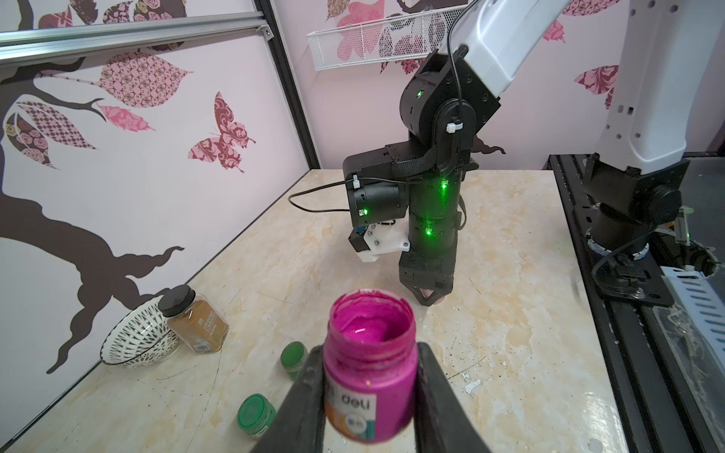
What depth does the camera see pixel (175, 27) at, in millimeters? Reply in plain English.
Pixel (175, 27) lies at roughly 511 mm from the camera.
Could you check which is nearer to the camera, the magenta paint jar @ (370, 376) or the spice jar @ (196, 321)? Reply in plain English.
Of the magenta paint jar @ (370, 376) and the spice jar @ (196, 321), the lower depth value goes to the magenta paint jar.
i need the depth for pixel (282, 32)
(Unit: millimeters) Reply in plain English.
The range from the camera to pixel (282, 32) is 738 mm.
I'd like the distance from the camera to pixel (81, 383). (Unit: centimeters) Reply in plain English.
Pixel (81, 383) has a depth from the camera of 40.1 cm.
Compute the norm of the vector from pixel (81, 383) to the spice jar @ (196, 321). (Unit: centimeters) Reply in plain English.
In the real scene, pixel (81, 383) and the spice jar @ (196, 321) are separated by 23.7 cm, point to point.
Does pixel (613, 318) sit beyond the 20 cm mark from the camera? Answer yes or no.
yes
